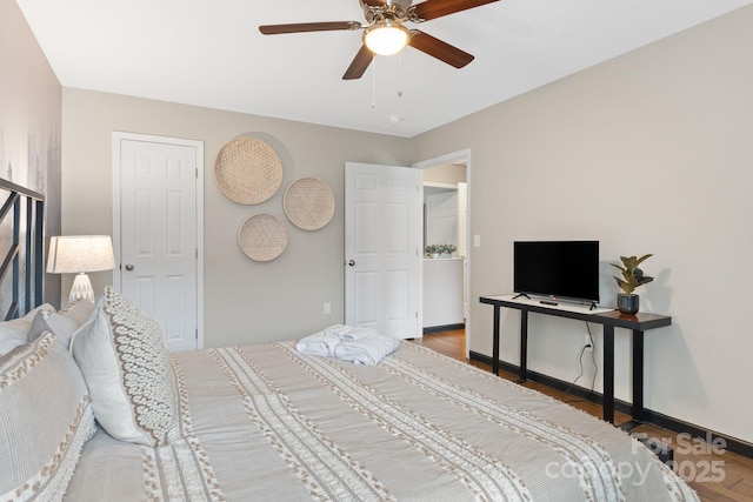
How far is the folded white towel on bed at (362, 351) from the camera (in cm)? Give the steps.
Opposite edges: (334, 355), (399, 344)
Actual span: about 34.6 cm
Span in pixels = sqrt((399 - 334)^2 + (355 - 344)^2) = 66 px
Focal length: about 420 px
Distance from the camera = focal length * actual span / span in pixels = 420 * 34.6 / 66 = 220.2 cm
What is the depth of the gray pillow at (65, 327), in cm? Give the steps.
Opposite edges: (28, 341), (94, 303)
Actual span: about 25.1 cm
Span in pixels = sqrt((94 - 28)^2 + (341 - 303)^2) = 76 px
Distance from the camera = focal length * actual span / span in pixels = 420 * 25.1 / 76 = 138.7 cm
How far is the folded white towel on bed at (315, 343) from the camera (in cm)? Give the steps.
Opposite edges: (295, 344), (334, 350)
Actual span: about 21.4 cm
Span in pixels = sqrt((334 - 295)^2 + (350 - 344)^2) = 39 px
Distance from the camera = focal length * actual span / span in pixels = 420 * 21.4 / 39 = 230.5 cm
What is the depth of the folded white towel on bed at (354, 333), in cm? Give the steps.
Opposite edges: (324, 331), (377, 334)
Actual span: about 29.9 cm
Span in pixels = sqrt((377 - 324)^2 + (334 - 331)^2) = 53 px
Distance from the camera = focal length * actual span / span in pixels = 420 * 29.9 / 53 = 236.9 cm
